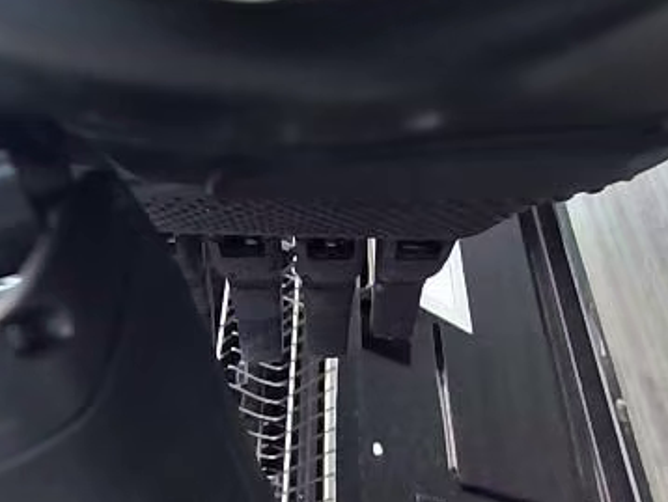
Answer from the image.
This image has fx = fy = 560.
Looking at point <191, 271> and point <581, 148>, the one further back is point <191, 271>.
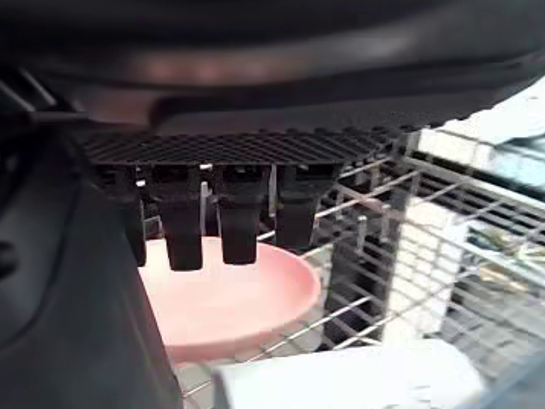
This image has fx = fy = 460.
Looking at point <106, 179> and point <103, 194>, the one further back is point <106, 179>.
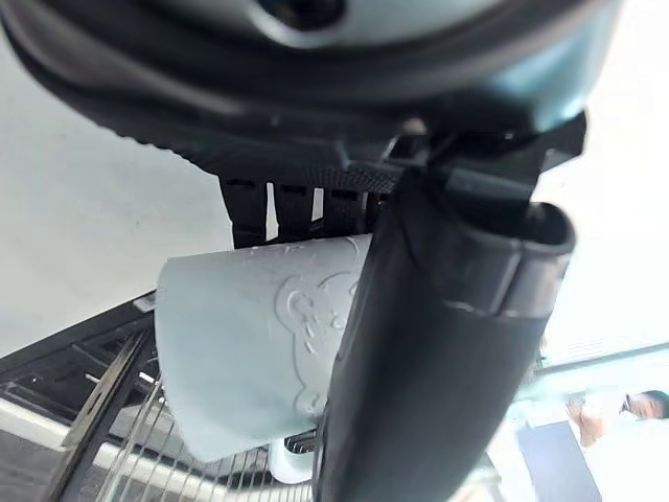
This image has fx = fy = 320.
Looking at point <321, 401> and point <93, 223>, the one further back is point <93, 223>.
